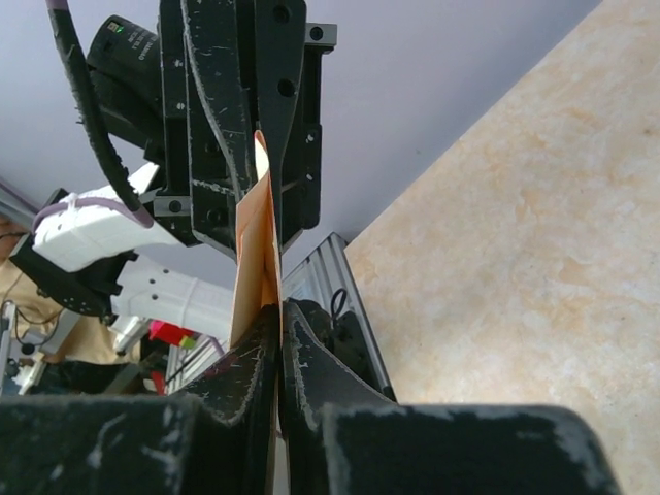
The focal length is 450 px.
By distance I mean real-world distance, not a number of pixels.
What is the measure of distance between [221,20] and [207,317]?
0.396 metres

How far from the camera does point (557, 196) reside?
0.532m

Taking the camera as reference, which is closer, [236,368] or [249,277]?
[236,368]

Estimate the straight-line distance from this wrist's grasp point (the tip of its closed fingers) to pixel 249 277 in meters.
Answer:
0.024

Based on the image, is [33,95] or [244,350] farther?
[33,95]

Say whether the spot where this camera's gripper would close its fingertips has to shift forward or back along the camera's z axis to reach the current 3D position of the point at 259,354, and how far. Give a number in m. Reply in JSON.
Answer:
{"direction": "back", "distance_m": 0.051}

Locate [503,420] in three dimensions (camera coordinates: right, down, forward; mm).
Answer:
(13, 13, 34)

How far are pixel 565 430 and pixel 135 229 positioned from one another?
0.387 metres

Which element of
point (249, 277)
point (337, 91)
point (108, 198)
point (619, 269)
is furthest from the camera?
point (337, 91)

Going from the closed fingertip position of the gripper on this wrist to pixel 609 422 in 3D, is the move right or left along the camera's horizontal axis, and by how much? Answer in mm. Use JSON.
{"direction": "right", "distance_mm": 243}

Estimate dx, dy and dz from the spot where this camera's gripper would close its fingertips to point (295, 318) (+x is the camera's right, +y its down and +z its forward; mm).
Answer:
(7, -2, -23)

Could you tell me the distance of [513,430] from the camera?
1.33 inches

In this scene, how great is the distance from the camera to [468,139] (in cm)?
70.6

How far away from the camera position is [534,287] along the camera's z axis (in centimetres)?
49.3

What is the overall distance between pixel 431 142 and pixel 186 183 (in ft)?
2.113

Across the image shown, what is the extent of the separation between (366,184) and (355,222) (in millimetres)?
81

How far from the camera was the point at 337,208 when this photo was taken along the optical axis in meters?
0.832

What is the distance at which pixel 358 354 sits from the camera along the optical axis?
2.024 feet

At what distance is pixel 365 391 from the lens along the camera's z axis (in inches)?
3.12

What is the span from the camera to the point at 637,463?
0.353 meters

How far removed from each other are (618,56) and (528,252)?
277 millimetres

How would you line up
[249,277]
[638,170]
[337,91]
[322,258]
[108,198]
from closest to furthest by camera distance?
[249,277] → [108,198] → [638,170] → [337,91] → [322,258]

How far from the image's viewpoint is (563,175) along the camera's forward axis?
0.541m

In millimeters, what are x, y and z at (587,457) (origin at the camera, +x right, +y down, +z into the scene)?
(19, 15, 34)

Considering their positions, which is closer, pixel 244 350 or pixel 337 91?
pixel 244 350

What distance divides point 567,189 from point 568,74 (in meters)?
0.194

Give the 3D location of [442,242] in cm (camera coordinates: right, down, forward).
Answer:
(15.4, -0.6, 63.0)
